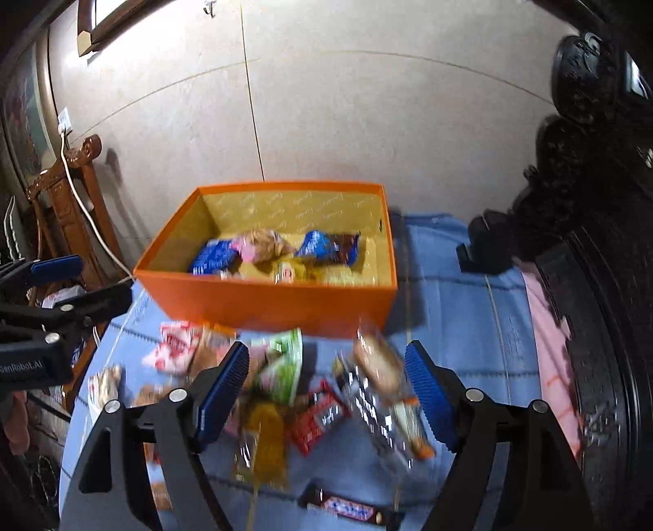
point 307,217 camera range ... 43.8 cm
closest between point 288,217 and point 480,361 ... point 480,361
camera depth of point 323,346 ... 32.5 cm
farther target (point 299,255, point 377,326) ... point 299,255
direct distance point 288,217–point 299,255 ... 10.4 cm
point 454,153 depth estimate ... 33.8 cm
